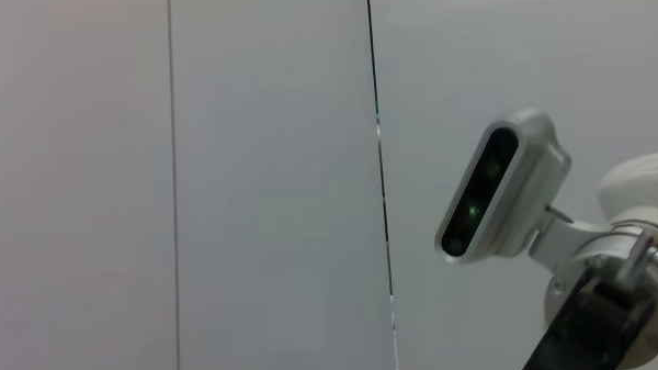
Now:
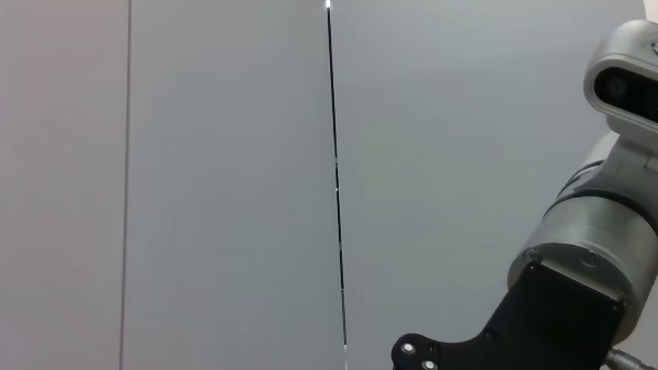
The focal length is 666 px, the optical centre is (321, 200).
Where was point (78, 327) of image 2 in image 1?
[140, 279]
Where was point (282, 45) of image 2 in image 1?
out of view
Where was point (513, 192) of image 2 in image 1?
[566, 134]
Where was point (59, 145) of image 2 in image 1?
[112, 100]
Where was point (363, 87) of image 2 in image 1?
[406, 31]
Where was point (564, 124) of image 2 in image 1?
[619, 60]
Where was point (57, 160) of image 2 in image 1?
[111, 115]
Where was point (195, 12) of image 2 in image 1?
out of view
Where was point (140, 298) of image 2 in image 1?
[197, 249]
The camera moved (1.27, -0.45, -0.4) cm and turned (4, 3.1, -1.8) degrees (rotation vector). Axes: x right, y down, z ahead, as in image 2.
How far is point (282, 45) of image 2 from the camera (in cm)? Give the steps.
Same point in image 1: out of view, so can't triangulate
Depth by eye ≈ 80.6 cm
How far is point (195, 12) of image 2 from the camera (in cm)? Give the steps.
Same point in image 1: out of view, so can't triangulate
Depth by eye ≈ 65.2 cm
